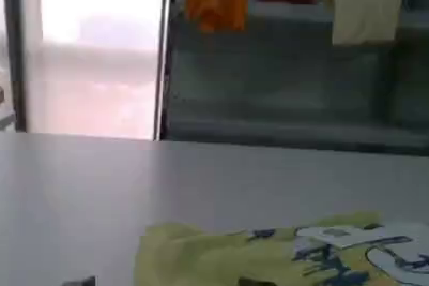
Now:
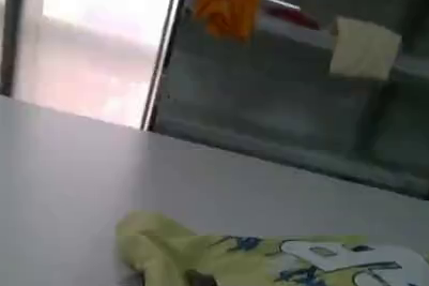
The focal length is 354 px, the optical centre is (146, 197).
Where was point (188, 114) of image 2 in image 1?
[198, 111]
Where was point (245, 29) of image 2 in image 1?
[239, 19]
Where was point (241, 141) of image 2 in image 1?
[254, 129]
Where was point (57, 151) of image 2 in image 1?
[76, 176]
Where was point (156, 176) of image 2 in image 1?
[170, 183]
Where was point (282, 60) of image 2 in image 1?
[283, 40]
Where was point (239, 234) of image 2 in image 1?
[254, 227]
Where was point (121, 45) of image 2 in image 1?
[122, 56]
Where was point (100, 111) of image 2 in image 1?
[112, 123]
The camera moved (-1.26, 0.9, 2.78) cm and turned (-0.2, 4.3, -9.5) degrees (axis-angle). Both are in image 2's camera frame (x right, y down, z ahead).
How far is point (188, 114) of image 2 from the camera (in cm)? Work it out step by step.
Match in image 1: (198, 111)
Lens distortion: small
With the camera's turn undone = (198, 111) rotated by (0.2, -4.3, 9.5) degrees = (185, 118)
Disparity in y = 118 − 114 = 4 px, too small to triangulate
Estimated depth ≈ 128.9 cm
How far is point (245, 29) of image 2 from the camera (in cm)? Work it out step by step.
Match in image 1: (239, 19)
Lens distortion: small
With the camera's turn undone = (239, 19) rotated by (0.2, -4.3, 9.5) degrees = (239, 36)
Disparity in y = 36 − 29 = 7 px, too small to triangulate
Estimated depth ≈ 102.8 cm
